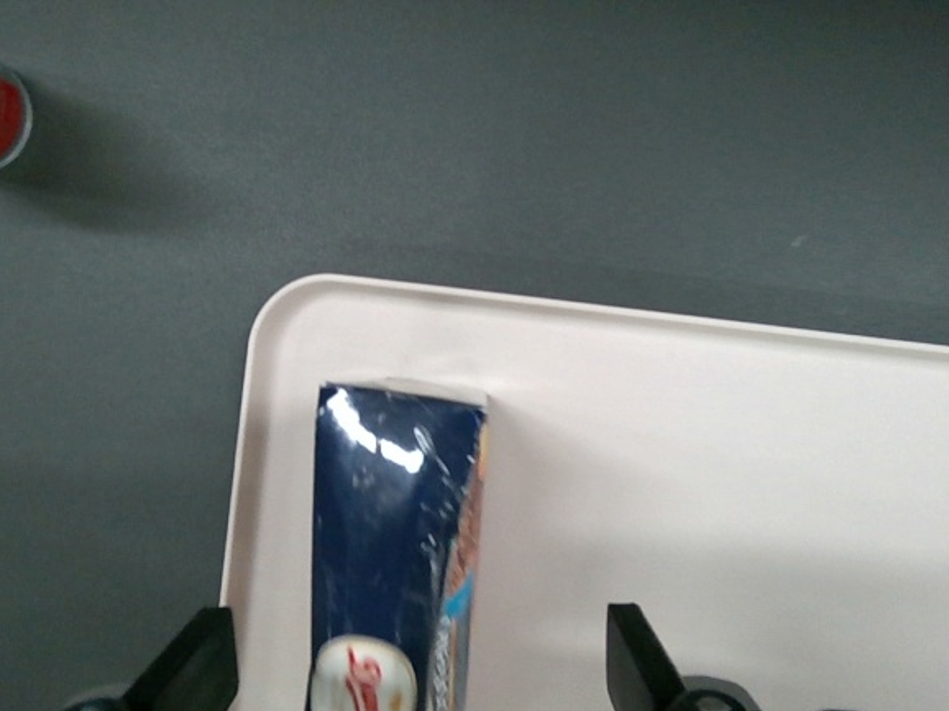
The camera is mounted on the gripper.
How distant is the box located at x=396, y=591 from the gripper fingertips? Straight-line range from the fingertips to the box located at x=396, y=591: 3.3 centimeters.
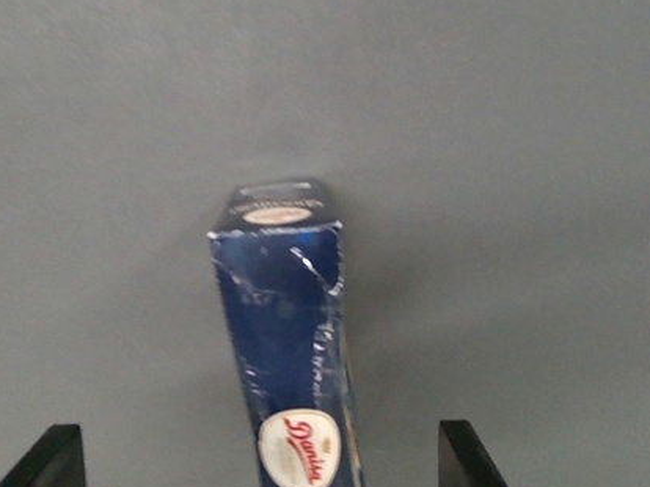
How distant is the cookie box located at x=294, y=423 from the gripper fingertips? Straight-line range from the fingertips to the cookie box located at x=294, y=423: 3.5 centimeters.
